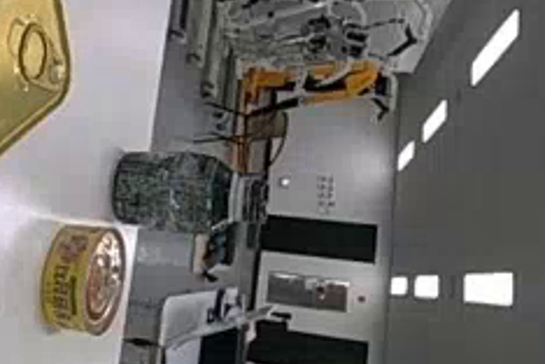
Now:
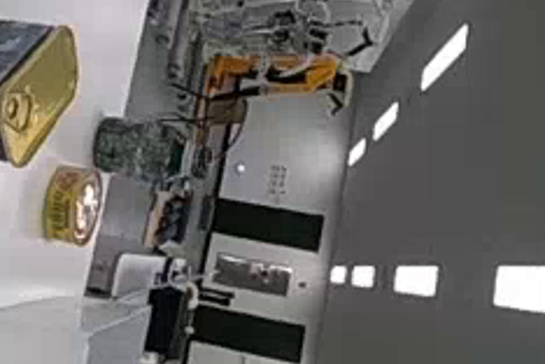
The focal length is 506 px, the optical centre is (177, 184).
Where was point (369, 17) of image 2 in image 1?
[410, 13]
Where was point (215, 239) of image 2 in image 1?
[265, 257]
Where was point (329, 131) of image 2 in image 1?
[375, 136]
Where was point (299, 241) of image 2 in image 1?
[353, 253]
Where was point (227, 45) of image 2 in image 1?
[260, 58]
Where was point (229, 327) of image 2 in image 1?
[287, 348]
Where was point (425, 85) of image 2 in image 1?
[475, 79]
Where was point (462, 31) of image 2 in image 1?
[512, 18]
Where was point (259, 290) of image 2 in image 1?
[316, 307]
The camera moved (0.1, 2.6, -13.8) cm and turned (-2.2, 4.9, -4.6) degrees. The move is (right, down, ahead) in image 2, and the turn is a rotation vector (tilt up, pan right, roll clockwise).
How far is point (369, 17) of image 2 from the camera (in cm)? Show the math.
In image 1: (410, 13)
Lens distortion: small
With the camera's turn undone = (410, 13) rotated by (2.2, -4.9, 4.6) degrees = (375, 15)
Shift in x = 375 − 369 = 6 px, too small to triangulate
Depth by eye ≈ 394.4 cm
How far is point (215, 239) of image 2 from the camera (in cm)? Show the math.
In image 1: (265, 257)
Lens distortion: small
With the camera's turn undone = (265, 257) rotated by (2.2, -4.9, 4.6) degrees = (215, 242)
Shift in y = 242 − 239 = 3 px, too small to triangulate
Depth by eye ≈ 889.8 cm
